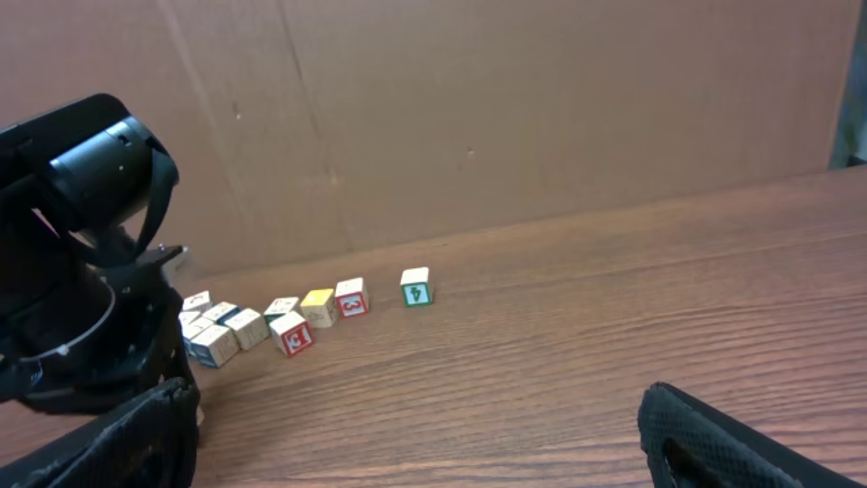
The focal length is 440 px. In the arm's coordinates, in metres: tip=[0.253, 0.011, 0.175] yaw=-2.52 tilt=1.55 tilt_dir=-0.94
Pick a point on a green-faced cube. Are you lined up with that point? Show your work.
Green-faced cube: at (416, 292)
Going straight down, the gripper lands: below the picture
Offset right in the picture ≈ -0.052 m
Offset up in the picture ≈ 0.336 m
Picture right, in the arm's axes = (cos(yaw), sin(yaw)) = (cos(-2.52), sin(-2.52)) = (-0.813, -0.582)
Picture up, in the arm's axes = (-sin(yaw), cos(yaw)) = (0.582, -0.813)
Move = offset right × picture right + offset up × picture up = -0.052 × (-0.813, -0.582) + 0.336 × (0.582, -0.813) = (0.238, -0.243) m
Target = tip + move = (0.253, 0.011) + (0.238, -0.243) = (0.491, -0.232) m
Length of the move = √(0.238² + (-0.243)²) = 0.340 m
Lined up (within 0.02 m)? 0.340 ≥ 0.02, so no
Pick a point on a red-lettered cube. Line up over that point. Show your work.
Red-lettered cube: at (350, 292)
Going straight down, the gripper lands: below the picture
Offset right in the picture ≈ -0.123 m
Offset up in the picture ≈ 0.338 m
Picture right, in the arm's axes = (cos(yaw), sin(yaw)) = (cos(-2.52), sin(-2.52)) = (-0.813, -0.582)
Picture up, in the arm's axes = (-sin(yaw), cos(yaw)) = (0.582, -0.813)
Move = offset right × picture right + offset up × picture up = -0.123 × (-0.813, -0.582) + 0.338 × (0.582, -0.813) = (0.297, -0.203) m
Target = tip + move = (0.253, 0.011) + (0.297, -0.203) = (0.550, -0.192) m
Length of the move = √(0.297² + (-0.203)²) = 0.360 m
Already lined up (within 0.02 m)? 0.360 ≥ 0.02, so no
